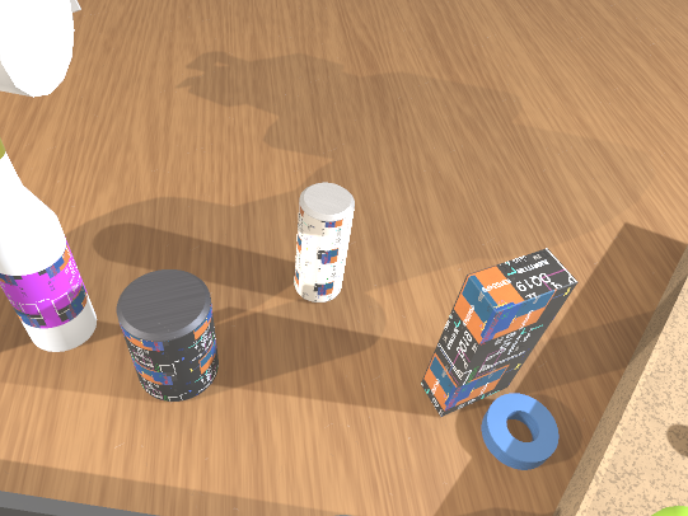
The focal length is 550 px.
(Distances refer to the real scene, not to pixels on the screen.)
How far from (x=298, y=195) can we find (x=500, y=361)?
13.89 inches

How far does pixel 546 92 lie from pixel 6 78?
832 mm

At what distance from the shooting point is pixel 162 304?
0.456 meters

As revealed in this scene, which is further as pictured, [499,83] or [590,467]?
[499,83]

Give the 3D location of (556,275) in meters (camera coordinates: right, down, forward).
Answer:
(0.169, 0.014, 0.435)

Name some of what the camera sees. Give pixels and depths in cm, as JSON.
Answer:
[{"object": "bottle", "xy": [24, 244], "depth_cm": 43.8}, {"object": "can", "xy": [169, 333], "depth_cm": 43.9}]

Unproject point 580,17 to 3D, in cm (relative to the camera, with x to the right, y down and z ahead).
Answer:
(51.9, -52.9, 120.2)

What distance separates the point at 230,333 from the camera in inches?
22.56

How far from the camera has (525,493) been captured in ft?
1.615

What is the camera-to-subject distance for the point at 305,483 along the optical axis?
48.0 cm

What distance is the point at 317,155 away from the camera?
78.1cm

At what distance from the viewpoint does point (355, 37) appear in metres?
1.022

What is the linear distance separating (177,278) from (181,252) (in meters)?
0.171

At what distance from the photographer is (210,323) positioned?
0.474 metres

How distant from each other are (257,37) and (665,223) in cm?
72.7

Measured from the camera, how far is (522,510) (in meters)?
0.482
